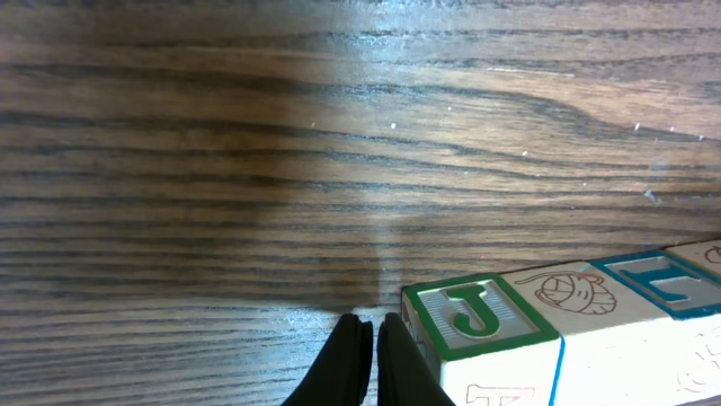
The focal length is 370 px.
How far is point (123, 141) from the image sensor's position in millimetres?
77

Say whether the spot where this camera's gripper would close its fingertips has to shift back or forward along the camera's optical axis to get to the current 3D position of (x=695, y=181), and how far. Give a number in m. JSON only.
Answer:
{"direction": "forward", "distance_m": 0.019}

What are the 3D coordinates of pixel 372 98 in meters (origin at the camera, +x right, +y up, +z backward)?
(0.002, 0.024, -0.085)

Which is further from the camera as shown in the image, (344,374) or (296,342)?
(296,342)

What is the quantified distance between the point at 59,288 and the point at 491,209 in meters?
0.111

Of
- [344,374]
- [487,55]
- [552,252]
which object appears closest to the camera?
[344,374]

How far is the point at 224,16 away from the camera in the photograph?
2.89 inches

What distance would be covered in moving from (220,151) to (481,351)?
0.074 metres

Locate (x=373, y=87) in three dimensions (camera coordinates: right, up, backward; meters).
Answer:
(0.003, 0.027, -0.084)

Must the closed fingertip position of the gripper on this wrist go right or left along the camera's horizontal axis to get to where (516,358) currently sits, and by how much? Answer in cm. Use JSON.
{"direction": "right", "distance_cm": 3.6}

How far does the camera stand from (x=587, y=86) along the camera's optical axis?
0.312 feet

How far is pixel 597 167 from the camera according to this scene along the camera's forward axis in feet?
0.343

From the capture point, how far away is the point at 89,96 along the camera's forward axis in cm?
7.3

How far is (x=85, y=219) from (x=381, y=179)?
69mm

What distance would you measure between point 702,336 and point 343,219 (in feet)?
0.314

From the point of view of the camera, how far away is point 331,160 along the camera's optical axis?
3.47 inches

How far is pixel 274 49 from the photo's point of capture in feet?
0.253

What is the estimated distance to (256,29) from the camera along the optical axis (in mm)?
75

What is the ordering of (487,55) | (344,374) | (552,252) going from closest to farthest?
(344,374) < (487,55) < (552,252)

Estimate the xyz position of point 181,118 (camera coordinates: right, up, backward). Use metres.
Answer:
(-0.039, 0.018, -0.078)

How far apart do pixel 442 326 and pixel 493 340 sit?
12mm

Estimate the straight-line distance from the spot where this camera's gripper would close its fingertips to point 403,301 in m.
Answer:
0.017

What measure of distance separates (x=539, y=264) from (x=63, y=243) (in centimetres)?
12.7

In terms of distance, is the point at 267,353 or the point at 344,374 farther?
the point at 267,353

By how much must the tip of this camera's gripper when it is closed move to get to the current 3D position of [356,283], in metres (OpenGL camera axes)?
(0.000, 0.012, -0.006)

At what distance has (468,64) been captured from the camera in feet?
0.285
